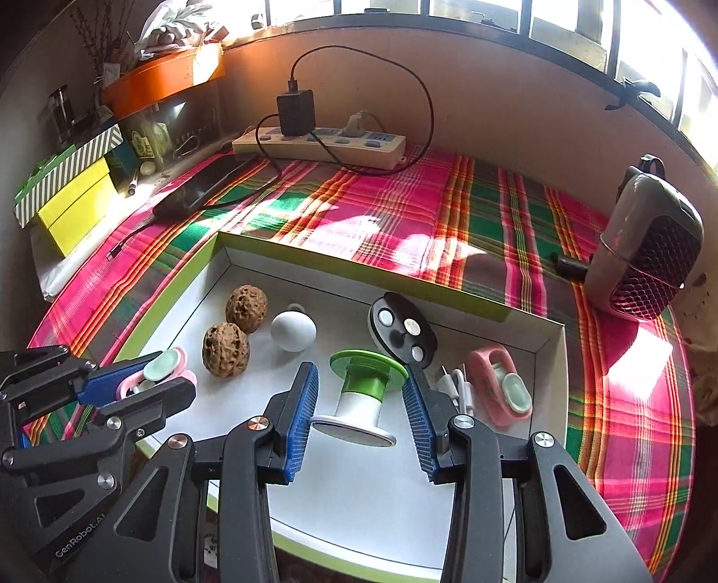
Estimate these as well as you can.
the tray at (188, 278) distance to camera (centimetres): 16.5
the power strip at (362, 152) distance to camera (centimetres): 30.1
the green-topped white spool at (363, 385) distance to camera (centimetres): 10.3
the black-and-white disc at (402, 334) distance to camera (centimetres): 14.6
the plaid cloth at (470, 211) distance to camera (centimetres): 26.0
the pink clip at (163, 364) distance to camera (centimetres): 10.9
